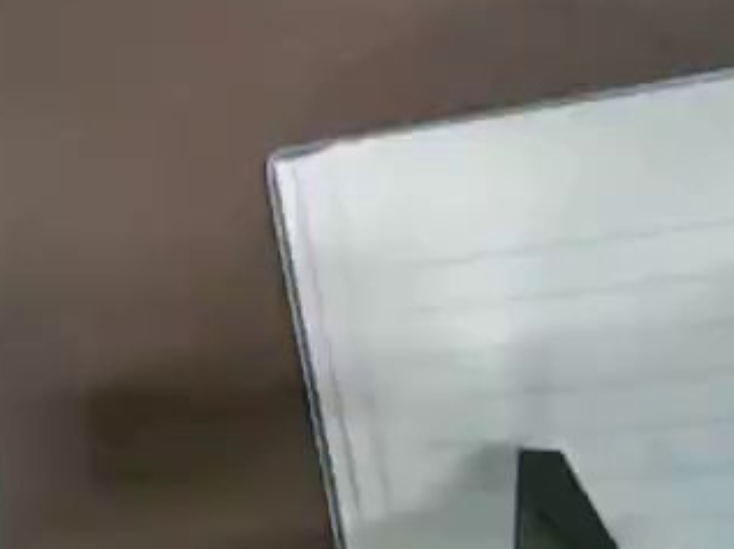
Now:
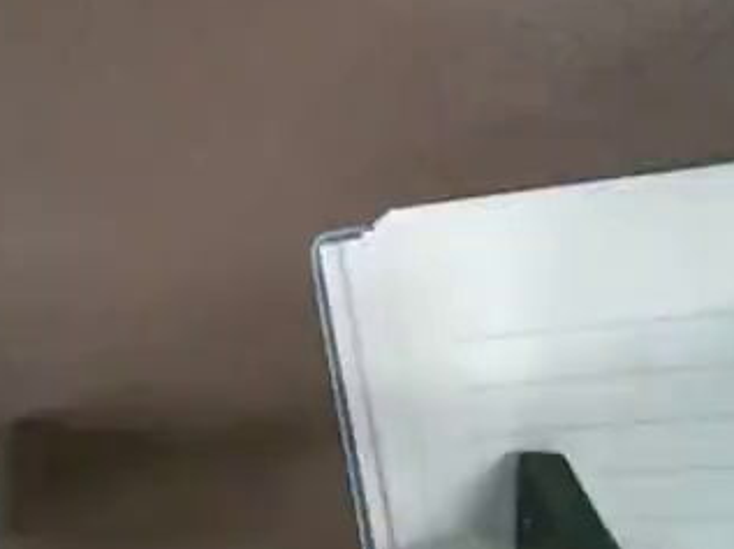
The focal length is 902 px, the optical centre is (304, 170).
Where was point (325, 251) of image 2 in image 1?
[280, 170]
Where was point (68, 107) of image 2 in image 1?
[41, 35]
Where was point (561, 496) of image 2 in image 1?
on the gripper
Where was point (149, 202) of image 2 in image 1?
[118, 124]
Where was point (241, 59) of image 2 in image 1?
out of view
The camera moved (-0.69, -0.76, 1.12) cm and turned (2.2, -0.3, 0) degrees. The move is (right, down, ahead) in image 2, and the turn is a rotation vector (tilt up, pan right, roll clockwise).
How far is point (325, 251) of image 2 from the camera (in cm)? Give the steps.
Same point in image 1: (280, 170)
Lens distortion: small
Without the rotation = (280, 170) rotated by (-2.2, 0.3, 0) degrees = (285, 205)
Disparity in y = 205 - 251 = -46 px
Pixels from centre = 205 - 170 = 35 px
Depth = (focal length * move down - pixels from centre * move ahead) / disparity = (902 * (-0.76) - 35 * 1.12) / (-46) = (-685.52 - 39.2) / (-46) = -724.72 / (-46) = 15.8 cm
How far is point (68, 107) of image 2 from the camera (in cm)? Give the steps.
Same point in image 1: (41, 35)
Lens distortion: small
Without the rotation = (41, 35) rotated by (-2.2, 0.3, 0) degrees = (47, 70)
Disparity in y = 70 - 107 = -37 px
Pixels from centre = 70 - 170 = -100 px
Depth = (focal length * move down - pixels from centre * move ahead) / disparity = (902 * (-0.76) - (-100) * 1.12) / (-37) = (-685.52 - (-112)) / (-37) = -573.52 / (-37) = 15.5 cm
